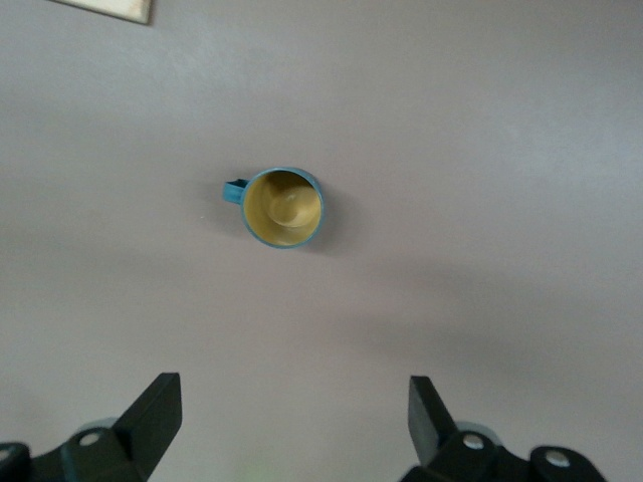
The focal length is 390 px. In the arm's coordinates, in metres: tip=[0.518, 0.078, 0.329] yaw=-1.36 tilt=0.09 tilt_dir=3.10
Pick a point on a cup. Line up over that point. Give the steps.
Cup: pixel (279, 201)
Where the gripper would land: (318, 235)
Offset right in the picture ≈ -0.048 m
Offset up in the picture ≈ 0.045 m
Picture right, in the arm's axes = (cos(yaw), sin(yaw)) = (cos(-1.36), sin(-1.36)) = (0.209, -0.978)
Picture up, in the arm's axes = (-sin(yaw), cos(yaw)) = (0.978, 0.209)
Move = offset right × picture right + offset up × picture up = -0.048 × (0.209, -0.978) + 0.045 × (0.978, 0.209) = (0.034, 0.056) m
New position = tip + move = (0.518, 0.078) + (0.034, 0.056) = (0.552, 0.134) m
Length of the move = √(0.034² + 0.056²) = 0.066 m
Lined up already (within 0.02 m)? 0.066 ≥ 0.02, so no
